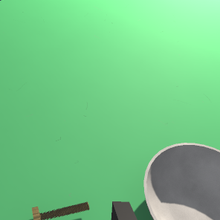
Checking the spot at pixel (x=121, y=188) against the bolt at (x=57, y=212), the farther from the camera turns out to be the spot at pixel (x=121, y=188).
The real-world distance between the spot at pixel (x=137, y=129) and the spot at pixel (x=162, y=75) is approximately 0.145 m.
Of the spot at pixel (x=118, y=179) and the spot at pixel (x=62, y=105), the one sitting further away is the spot at pixel (x=62, y=105).
Looking at the bowl at (x=211, y=207) and the spot at pixel (x=137, y=129), what sits nearer the lens is the bowl at (x=211, y=207).
Measured point to point, the bolt at (x=57, y=212) and the bowl at (x=211, y=207) are 0.190 m apart.
